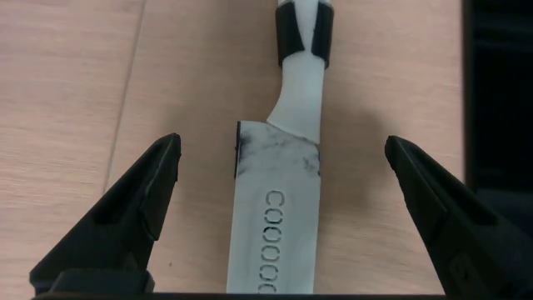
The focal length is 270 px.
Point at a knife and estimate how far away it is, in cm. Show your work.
Position in the image: (275, 225)
Edge pixels: (238, 143), (318, 149)
Span in pixels = √((318 − 238)² + (149 − 143)²) = 80 px
Real span ≈ 4.1 cm
Distance = focal length × real span ÷ span in pixels = 270 × 4.1 ÷ 80 = 13.8 cm
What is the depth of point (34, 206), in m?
0.147
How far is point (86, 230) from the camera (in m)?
0.071
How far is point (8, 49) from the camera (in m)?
0.165
